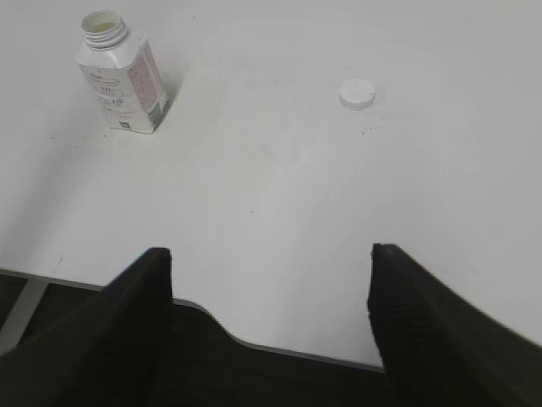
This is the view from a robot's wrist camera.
Query: Checking: how far is the surface at (126, 327) from my camera right now? (Unit: centimetres)
Result: 8.9
Query: So how far away from us is the surface at (190, 80) in this picture? (Unit: centimetres)
Result: 51.0
Query: i need the depth for the surface at (5, 340)
(Unit: centimetres)
Result: 110.4
Query: Along the viewing direction, how far away is the surface at (327, 222)? (Unit: centimetres)
Result: 39.0
Query: depth from camera for the surface at (289, 180)
(Unit: centimetres)
Result: 42.0
Query: Pick the farther one: the surface at (428, 207) or the surface at (160, 30).
Result: surface at (160, 30)
Query: how far away is the surface at (160, 30) from the surface at (5, 340)
(Unit: centimetres)
Result: 94.0
